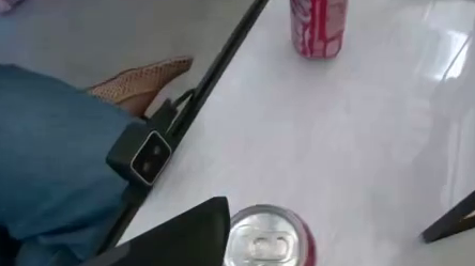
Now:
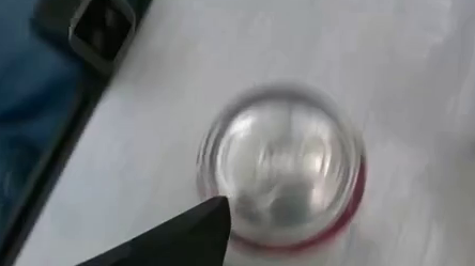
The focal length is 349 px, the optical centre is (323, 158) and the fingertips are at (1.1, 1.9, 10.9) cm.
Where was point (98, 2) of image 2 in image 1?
[150, 143]
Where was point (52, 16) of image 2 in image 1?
[120, 155]
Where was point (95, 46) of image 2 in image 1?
[144, 171]
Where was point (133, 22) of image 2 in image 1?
[170, 152]
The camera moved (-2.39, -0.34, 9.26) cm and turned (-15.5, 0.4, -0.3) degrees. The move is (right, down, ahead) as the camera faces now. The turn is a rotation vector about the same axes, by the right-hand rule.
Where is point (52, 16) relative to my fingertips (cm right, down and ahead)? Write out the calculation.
Match in image 1: (120, 155)
Lens distortion: small
Without the rotation = (120, 155) rotated by (15.5, -0.4, 0.3) degrees = (109, 57)
Parallax in x = 109 - 52 = 57 px
Pixels from centre = 109 - 323 = -214 px
Depth = (focal length × move right - pixels from centre × move ahead) / parallax = (349 × (-2.39) - (-214) × 9.26) / 57 = (-834.11 - (-1981.64)) / 57 = 1147.53 / 57 = 20.1 cm
Right of the camera ≈ -15.8 cm
Down from the camera ≈ -8.3 cm
Offset = (right, down, depth) - fingertips = (-15.8, -8.3, 20.1) - (1.1, 1.9, 10.9) = (-16.9, -10.2, 9.2) cm
Would the fingertips close on that exact spot? no
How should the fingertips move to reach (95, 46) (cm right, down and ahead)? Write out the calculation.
Match in image 1: (144, 171)
Lens distortion: small
Without the rotation = (144, 171) rotated by (15.5, -0.4, 0.3) degrees = (136, 74)
Parallax in x = 136 - 95 = 41 px
Pixels from centre = 136 - 323 = -187 px
Depth = (focal length × move right - pixels from centre × move ahead) / parallax = (349 × (-2.39) - (-187) × 9.26) / 41 = (-834.11 - (-1731.62)) / 41 = 897.51 / 41 = 21.9 cm
Right of the camera ≈ -14.5 cm
Down from the camera ≈ -7.1 cm
Offset = (right, down, depth) - fingertips = (-14.5, -7.1, 21.9) - (1.1, 1.9, 10.9) = (-15.6, -9.0, 11.0) cm
Would the fingertips close on that exact spot? no
